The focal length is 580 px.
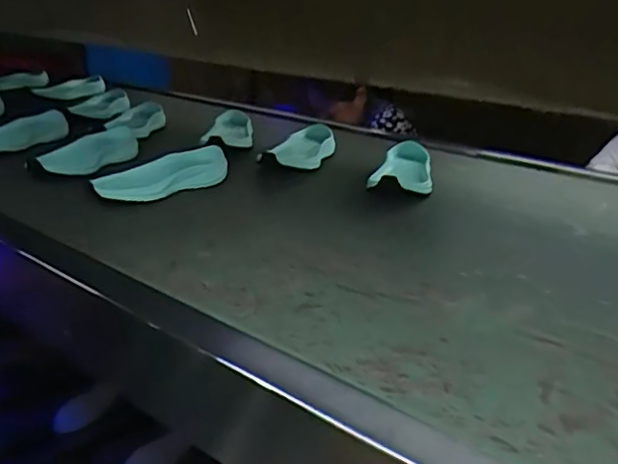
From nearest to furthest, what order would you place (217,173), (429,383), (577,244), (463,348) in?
(429,383), (463,348), (577,244), (217,173)

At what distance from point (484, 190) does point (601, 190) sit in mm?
168

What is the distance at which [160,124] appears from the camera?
1128 millimetres

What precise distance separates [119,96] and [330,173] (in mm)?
617

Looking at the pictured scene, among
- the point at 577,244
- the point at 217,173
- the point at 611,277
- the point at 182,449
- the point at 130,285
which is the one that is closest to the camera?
the point at 130,285

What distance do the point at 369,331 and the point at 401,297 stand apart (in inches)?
3.03

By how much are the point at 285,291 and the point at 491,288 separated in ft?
0.644

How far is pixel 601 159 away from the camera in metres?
1.303

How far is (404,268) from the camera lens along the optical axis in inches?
23.06

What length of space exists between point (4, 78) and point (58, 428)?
981mm

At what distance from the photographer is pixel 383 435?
35.7cm

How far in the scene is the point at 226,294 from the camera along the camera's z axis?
524 mm

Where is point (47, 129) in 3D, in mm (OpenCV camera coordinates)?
(-457, -178, 1019)

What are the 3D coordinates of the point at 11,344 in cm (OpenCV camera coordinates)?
(-58.5, 22.0, 114.6)

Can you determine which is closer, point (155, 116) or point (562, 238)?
point (562, 238)

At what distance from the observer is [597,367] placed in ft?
1.433

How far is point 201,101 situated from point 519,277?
1.087 meters

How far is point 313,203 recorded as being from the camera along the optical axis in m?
0.775

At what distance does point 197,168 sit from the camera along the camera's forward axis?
78.1cm

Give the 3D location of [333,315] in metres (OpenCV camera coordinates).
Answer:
(0.021, 0.071, 0.496)

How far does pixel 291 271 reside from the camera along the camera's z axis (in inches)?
22.50

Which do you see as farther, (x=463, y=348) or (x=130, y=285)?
(x=130, y=285)

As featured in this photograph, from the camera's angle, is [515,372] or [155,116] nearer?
[515,372]
